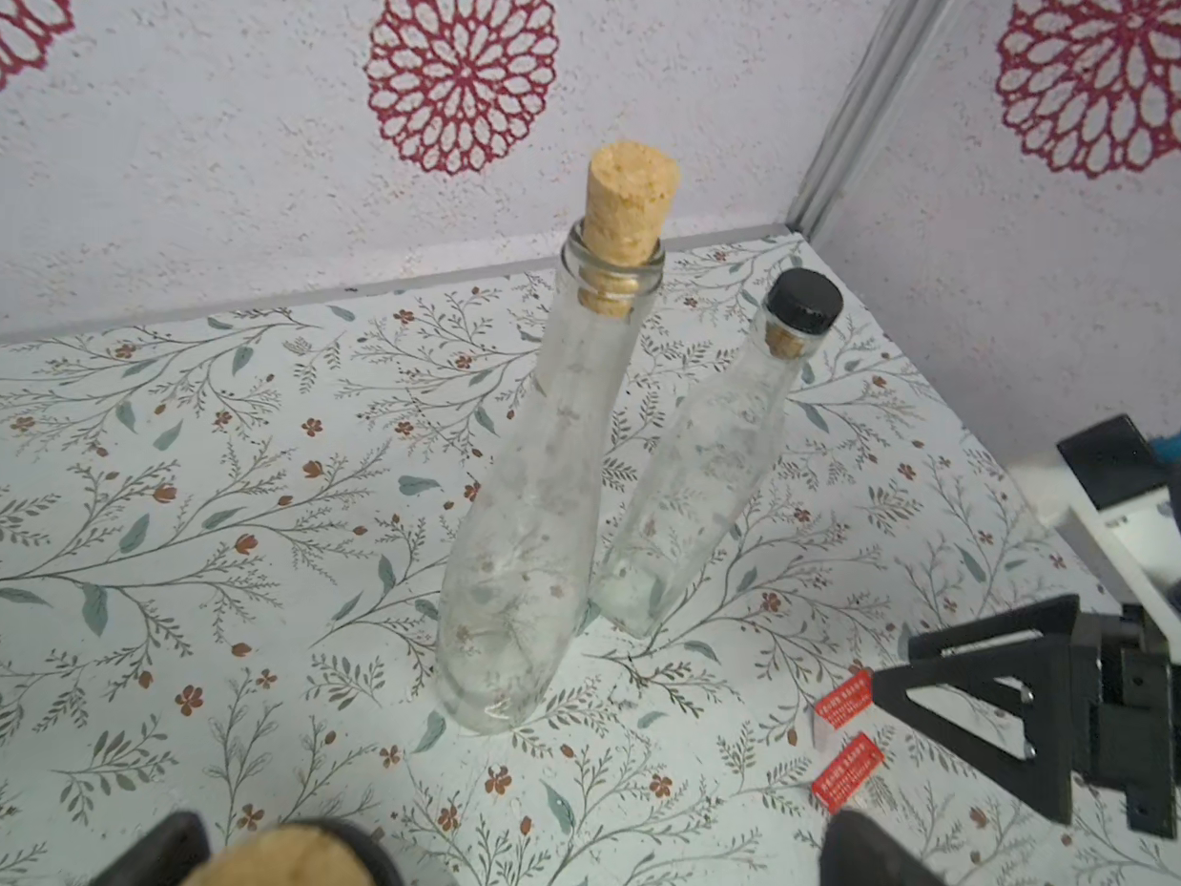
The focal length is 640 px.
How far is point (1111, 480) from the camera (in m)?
0.240
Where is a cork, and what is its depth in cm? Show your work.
Location: (636, 174)
Edge pixels: (586, 189), (665, 218)
Size in the image = √((665 - 586)² + (218 - 189)²) = 84 px
Physical size ≈ 2.0 cm
Depth = focal length · physical size / size in the image = 640 · 2.0 / 84 = 15.2 cm
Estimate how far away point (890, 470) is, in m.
0.573
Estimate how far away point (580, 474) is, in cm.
22.8
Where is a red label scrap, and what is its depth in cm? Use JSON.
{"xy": [839, 779], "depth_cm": 41.8}
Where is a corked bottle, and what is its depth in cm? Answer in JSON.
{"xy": [515, 584], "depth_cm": 27.2}
